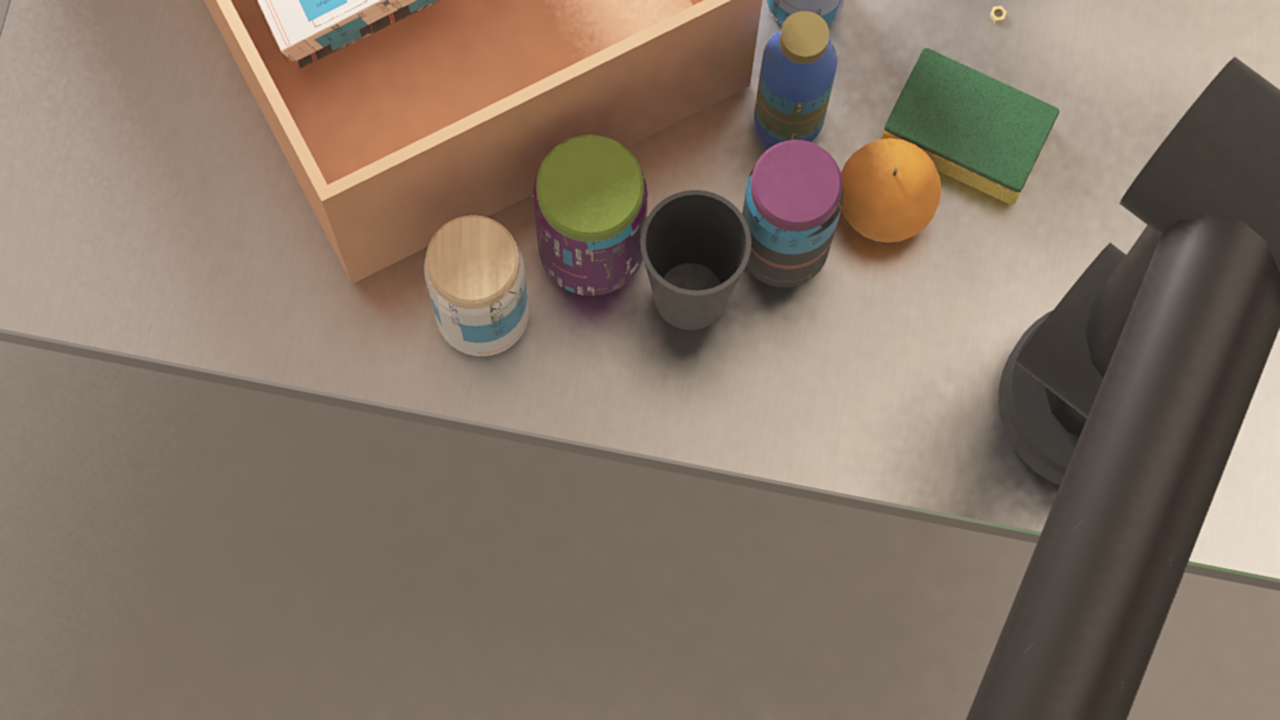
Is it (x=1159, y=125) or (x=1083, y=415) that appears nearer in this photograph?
(x=1083, y=415)

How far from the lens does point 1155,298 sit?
1191 millimetres

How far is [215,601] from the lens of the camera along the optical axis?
7.761ft

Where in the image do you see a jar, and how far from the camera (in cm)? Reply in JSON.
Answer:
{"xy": [590, 214], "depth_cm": 148.2}

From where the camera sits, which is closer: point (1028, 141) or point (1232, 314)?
point (1232, 314)

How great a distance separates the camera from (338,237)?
4.942 ft

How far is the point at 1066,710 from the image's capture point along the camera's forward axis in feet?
3.736

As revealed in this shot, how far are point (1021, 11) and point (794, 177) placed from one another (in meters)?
0.269

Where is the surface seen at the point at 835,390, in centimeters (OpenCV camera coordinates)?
(12.8, 2.0, 158.4)

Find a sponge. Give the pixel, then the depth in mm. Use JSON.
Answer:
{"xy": [971, 125], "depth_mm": 1599}

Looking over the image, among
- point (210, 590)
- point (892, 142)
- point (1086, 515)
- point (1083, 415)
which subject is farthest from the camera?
point (210, 590)

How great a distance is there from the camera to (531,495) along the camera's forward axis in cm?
239.6

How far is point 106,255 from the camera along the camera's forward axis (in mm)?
1603

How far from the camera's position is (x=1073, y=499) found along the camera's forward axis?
117.3 centimetres

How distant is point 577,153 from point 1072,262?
35.1 centimetres

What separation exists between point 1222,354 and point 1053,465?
1.229ft

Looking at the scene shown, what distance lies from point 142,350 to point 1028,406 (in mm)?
577

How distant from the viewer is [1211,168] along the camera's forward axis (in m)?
1.183

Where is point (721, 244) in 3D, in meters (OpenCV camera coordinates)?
(0.052, -0.074, 1.551)
